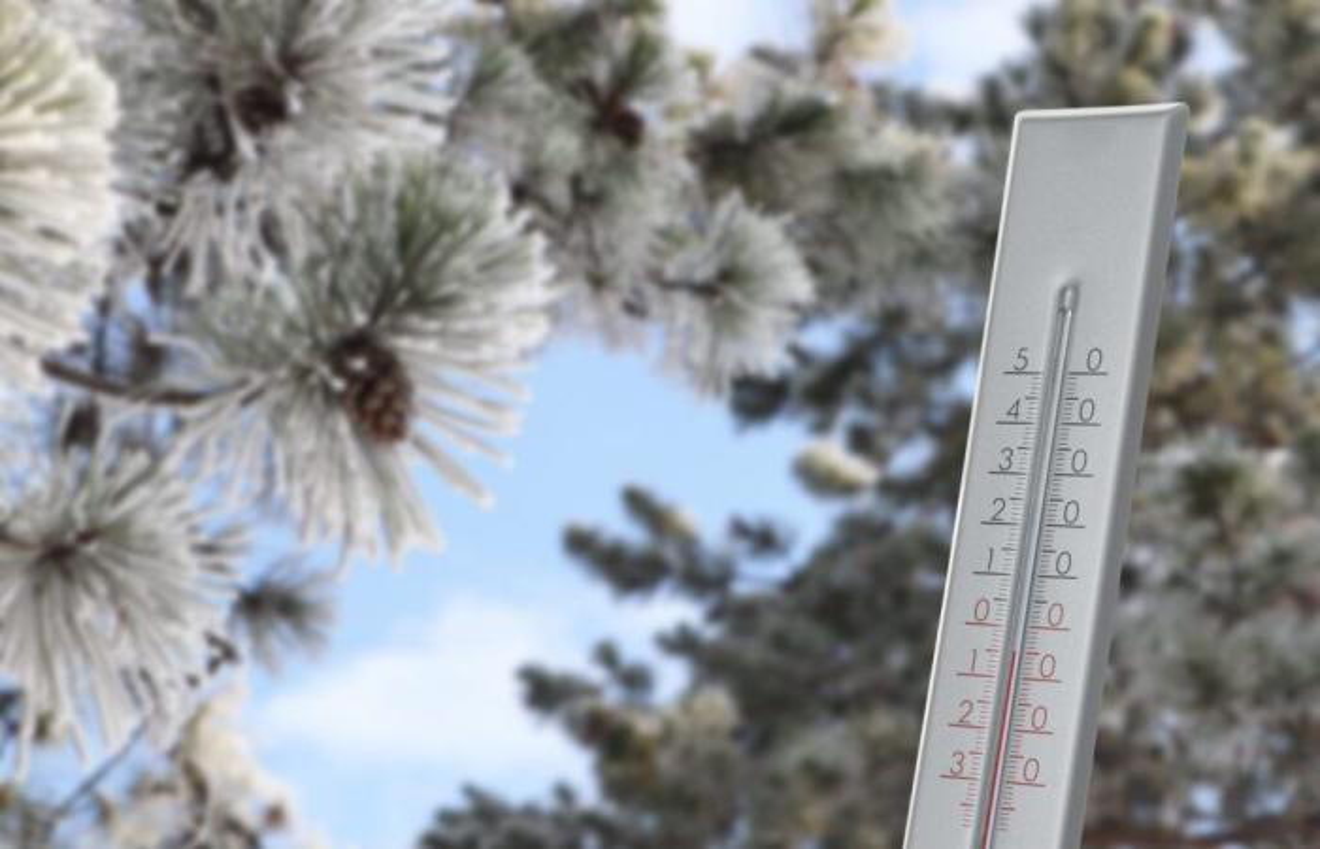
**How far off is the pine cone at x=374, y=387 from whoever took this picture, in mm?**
Approximately 1262 millimeters.

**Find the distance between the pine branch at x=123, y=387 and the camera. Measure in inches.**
It's roughly 53.9 inches from the lens.

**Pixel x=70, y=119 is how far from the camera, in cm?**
112.7 centimeters from the camera.

